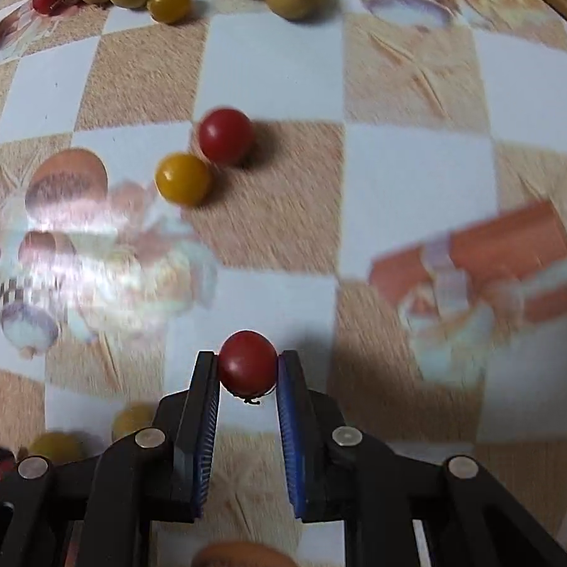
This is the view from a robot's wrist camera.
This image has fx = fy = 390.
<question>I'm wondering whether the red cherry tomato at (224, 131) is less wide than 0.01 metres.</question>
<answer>No</answer>
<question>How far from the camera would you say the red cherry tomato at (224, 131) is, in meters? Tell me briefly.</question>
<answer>I'd estimate 0.139 metres.</answer>
